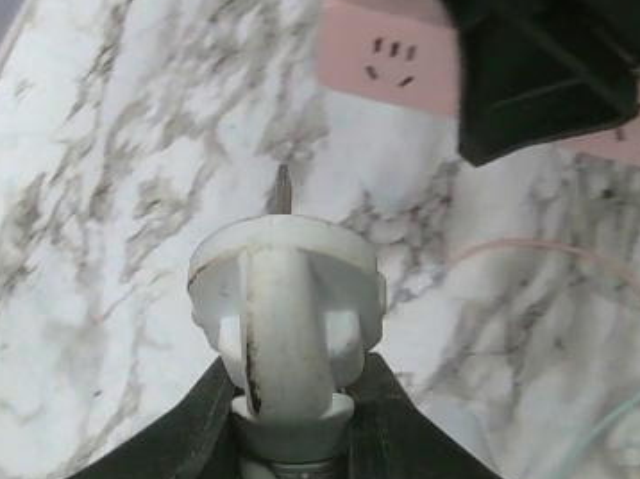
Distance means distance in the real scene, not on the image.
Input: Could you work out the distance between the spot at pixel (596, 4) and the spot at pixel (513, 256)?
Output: 18.7 centimeters
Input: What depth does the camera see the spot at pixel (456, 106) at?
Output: 27.5 centimeters
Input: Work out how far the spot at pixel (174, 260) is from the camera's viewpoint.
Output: 43.4 centimeters
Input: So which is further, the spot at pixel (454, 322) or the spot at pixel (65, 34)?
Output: The spot at pixel (65, 34)
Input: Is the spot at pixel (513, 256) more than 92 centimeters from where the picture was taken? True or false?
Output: False
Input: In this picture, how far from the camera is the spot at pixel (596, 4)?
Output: 20.0 centimeters
